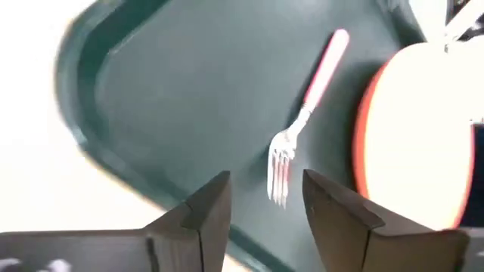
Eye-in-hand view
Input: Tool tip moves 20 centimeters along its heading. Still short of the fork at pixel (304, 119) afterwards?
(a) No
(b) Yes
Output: (a) No
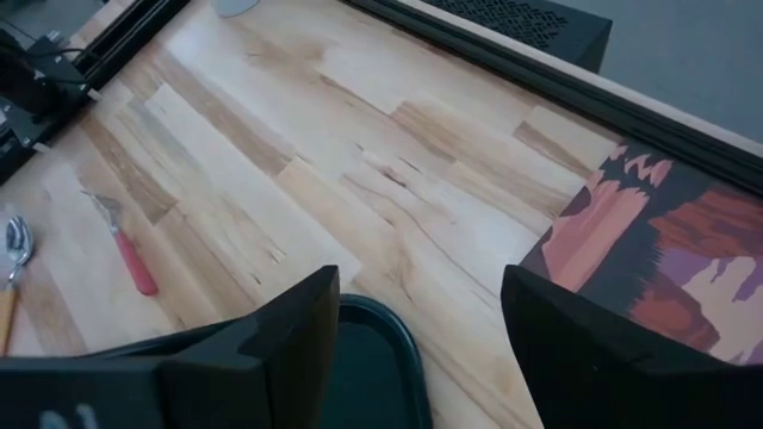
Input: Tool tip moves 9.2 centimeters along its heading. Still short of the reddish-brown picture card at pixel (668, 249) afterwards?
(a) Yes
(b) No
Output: (a) Yes
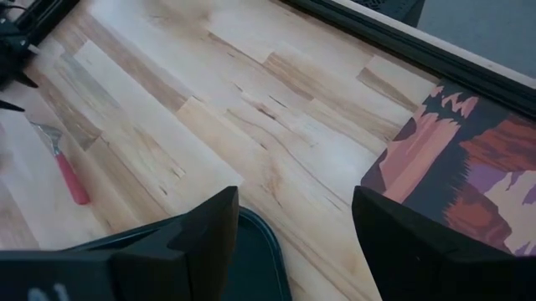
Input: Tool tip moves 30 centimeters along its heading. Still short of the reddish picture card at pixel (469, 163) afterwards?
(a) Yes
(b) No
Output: (b) No
